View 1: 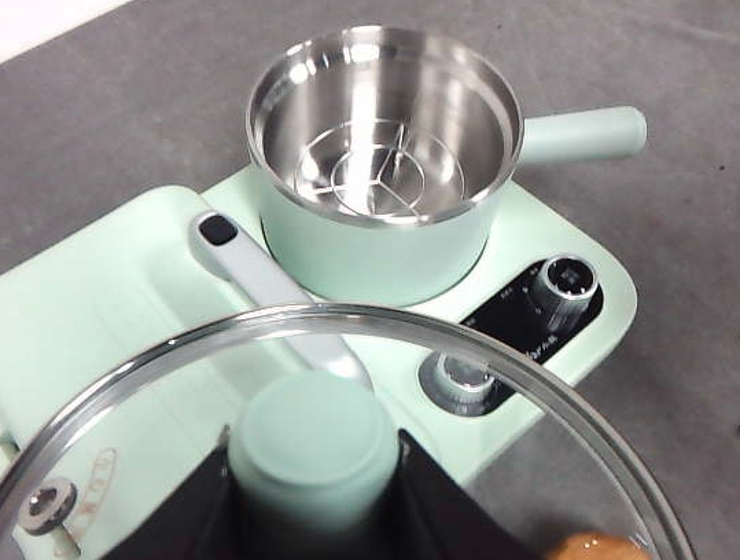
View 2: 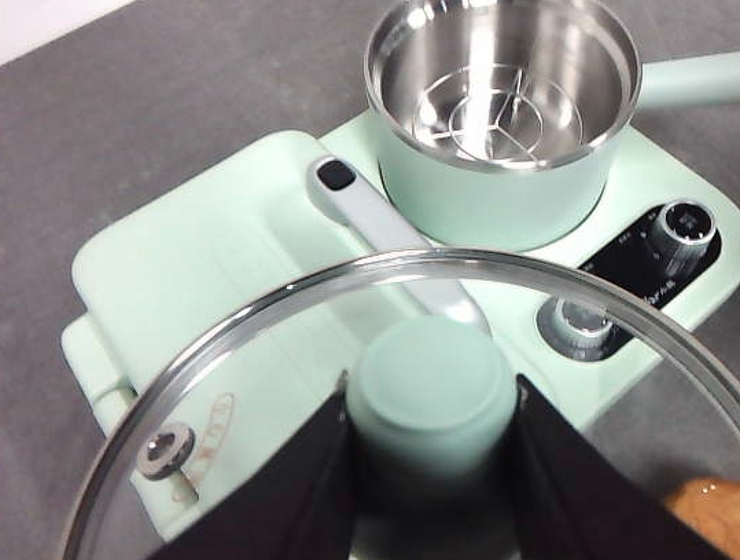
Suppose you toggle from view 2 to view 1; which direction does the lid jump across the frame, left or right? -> Left.
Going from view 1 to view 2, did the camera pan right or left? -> Left.
